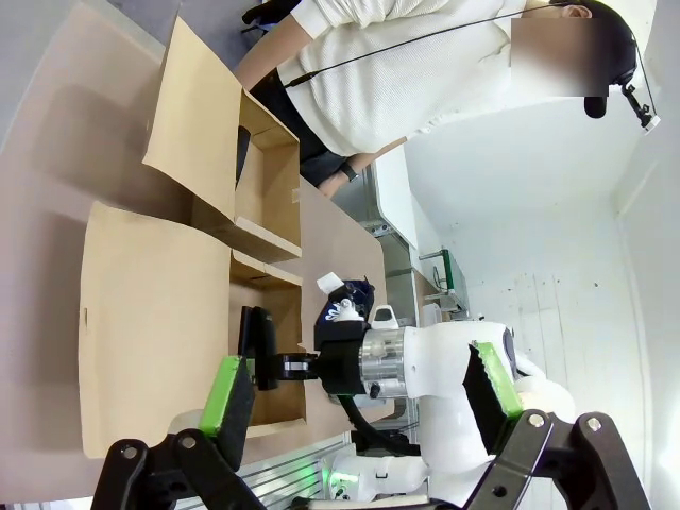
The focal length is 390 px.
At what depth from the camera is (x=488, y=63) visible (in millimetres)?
748

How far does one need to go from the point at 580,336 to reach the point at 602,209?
4.631 ft

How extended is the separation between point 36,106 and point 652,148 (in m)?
3.89

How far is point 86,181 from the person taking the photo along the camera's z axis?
38.1 cm

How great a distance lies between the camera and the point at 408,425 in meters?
1.93

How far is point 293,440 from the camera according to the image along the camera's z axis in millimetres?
672

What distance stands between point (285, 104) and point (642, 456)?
4139 mm

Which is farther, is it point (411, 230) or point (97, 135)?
point (411, 230)

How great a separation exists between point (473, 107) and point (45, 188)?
0.89 metres

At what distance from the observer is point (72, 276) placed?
350 millimetres

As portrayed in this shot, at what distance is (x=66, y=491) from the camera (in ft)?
0.89

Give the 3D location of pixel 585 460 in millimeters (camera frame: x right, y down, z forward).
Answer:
(65, 53, 77)

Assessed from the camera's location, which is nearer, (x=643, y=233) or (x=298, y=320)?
(x=298, y=320)

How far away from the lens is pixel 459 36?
71.4 centimetres

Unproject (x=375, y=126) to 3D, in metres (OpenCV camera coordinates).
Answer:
(0.088, -0.327, 0.902)

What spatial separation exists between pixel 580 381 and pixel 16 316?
13.290 ft

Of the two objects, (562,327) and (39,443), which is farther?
(562,327)

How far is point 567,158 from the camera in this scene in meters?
2.95

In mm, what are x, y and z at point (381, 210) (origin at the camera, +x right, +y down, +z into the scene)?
(168, -198, 1517)

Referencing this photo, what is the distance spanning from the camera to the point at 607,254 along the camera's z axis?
3.35 metres

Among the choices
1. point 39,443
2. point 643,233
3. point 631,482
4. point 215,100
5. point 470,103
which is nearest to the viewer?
point 631,482

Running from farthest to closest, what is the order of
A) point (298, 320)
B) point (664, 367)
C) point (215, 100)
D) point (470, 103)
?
1. point (664, 367)
2. point (470, 103)
3. point (298, 320)
4. point (215, 100)

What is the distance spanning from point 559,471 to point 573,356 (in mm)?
3962
